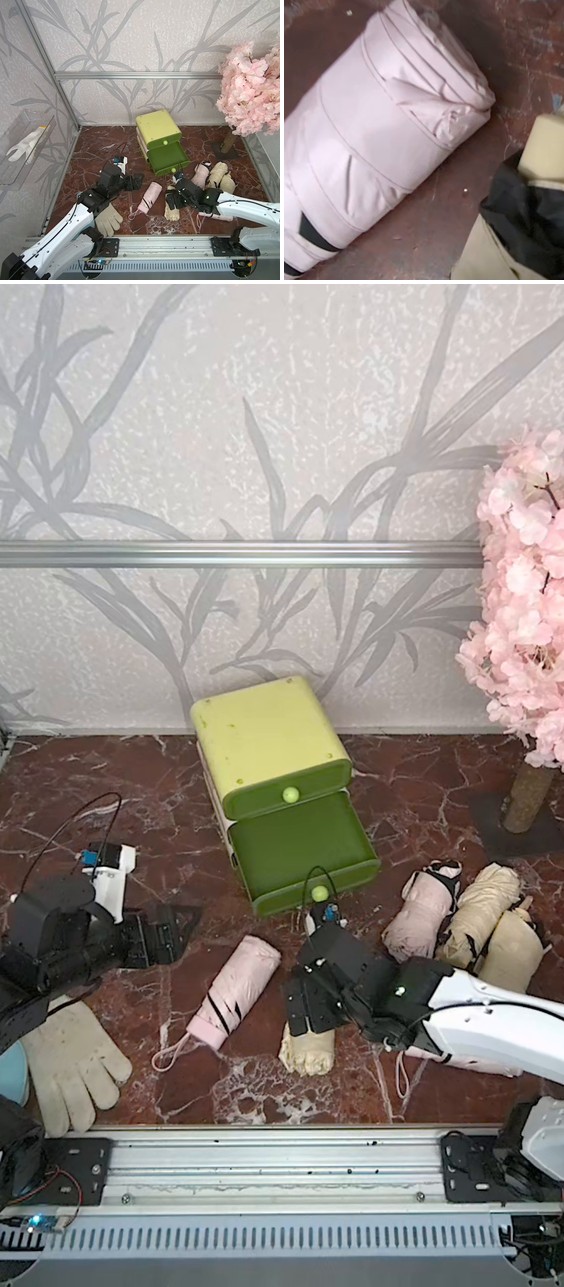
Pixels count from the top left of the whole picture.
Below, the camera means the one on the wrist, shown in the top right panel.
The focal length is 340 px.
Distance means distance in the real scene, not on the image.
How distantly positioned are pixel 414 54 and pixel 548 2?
0.077 metres

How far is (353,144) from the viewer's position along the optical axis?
158 mm

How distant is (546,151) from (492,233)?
0.033 metres

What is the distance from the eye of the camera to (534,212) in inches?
4.28

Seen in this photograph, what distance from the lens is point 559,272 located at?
0.314ft

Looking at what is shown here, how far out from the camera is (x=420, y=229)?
18.5 cm

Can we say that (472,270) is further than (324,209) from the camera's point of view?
No

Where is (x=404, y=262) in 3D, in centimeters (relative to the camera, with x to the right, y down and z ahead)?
(-0.8, 6.0, 18.6)

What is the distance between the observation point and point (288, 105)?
0.240m

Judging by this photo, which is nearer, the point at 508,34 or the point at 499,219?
the point at 499,219

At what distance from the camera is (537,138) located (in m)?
0.119

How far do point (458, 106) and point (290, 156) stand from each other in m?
0.076

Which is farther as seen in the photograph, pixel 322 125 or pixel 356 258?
pixel 356 258

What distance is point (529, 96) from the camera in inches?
6.54

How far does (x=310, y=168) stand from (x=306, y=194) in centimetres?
1.2

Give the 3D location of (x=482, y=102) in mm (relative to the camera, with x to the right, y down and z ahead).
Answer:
(26, -15, 148)

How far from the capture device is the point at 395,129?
0.153 m
